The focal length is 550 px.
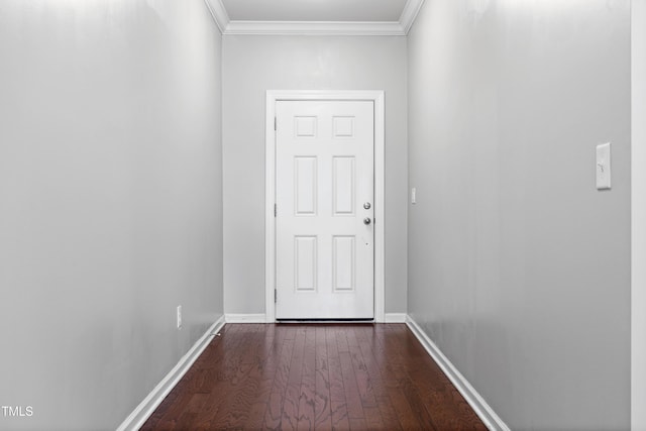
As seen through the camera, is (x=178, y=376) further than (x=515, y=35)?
Yes

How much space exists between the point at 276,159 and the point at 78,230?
2811 millimetres

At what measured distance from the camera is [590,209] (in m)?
1.50

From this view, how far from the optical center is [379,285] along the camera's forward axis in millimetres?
4523

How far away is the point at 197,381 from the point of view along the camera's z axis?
9.67ft

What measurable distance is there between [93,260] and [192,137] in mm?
1645

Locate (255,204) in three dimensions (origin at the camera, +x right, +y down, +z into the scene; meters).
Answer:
(-0.55, -0.09, 4.53)

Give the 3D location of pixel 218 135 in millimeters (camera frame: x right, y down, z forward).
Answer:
(-823, -628, 4324)

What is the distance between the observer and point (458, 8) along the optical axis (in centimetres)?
289

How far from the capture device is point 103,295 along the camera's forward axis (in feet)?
6.48

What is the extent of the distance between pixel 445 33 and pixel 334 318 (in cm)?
242

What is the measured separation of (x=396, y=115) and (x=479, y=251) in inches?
88.2

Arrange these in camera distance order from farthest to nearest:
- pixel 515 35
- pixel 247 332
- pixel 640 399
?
1. pixel 247 332
2. pixel 515 35
3. pixel 640 399

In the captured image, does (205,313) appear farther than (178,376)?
Yes

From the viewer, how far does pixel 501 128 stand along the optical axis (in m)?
2.23

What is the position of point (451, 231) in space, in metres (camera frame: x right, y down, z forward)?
(0.71, 0.09, 3.04)

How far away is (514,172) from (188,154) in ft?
6.47

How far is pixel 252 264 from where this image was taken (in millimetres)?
4531

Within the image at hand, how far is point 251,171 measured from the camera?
14.8 ft

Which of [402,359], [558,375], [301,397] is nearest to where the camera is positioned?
[558,375]

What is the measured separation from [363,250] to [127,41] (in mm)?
2765

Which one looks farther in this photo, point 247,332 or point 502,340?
point 247,332

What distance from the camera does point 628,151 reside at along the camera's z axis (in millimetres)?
1326
